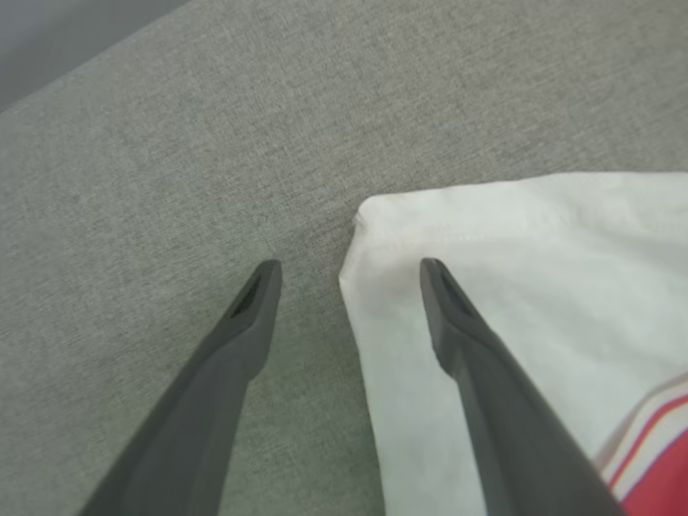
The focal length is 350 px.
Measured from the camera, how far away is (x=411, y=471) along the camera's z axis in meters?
0.115

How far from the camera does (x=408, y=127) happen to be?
0.114m

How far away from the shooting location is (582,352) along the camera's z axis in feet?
0.373

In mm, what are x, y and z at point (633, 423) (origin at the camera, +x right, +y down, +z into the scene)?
(96, 55, 115)

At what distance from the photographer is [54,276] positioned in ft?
0.387

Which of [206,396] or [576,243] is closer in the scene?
[206,396]

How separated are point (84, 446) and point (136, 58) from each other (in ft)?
0.458

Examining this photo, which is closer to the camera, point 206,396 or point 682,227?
point 206,396

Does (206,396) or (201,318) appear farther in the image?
(201,318)

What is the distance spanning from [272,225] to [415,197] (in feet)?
0.156

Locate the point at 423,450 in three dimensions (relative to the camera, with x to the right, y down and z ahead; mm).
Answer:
(26, 62, 115)

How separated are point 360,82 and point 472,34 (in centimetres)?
4.1

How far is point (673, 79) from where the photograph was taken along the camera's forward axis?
4.40 inches

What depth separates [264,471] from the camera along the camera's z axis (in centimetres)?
11.7

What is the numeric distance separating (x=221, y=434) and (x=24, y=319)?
0.339 ft

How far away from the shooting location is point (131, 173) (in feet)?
0.385

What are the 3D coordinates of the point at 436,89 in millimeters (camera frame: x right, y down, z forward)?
(30, -56, 114)

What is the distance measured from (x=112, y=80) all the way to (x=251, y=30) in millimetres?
54

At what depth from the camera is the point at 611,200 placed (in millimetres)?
112

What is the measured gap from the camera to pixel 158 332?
4.58 inches

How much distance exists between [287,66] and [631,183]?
0.120 m
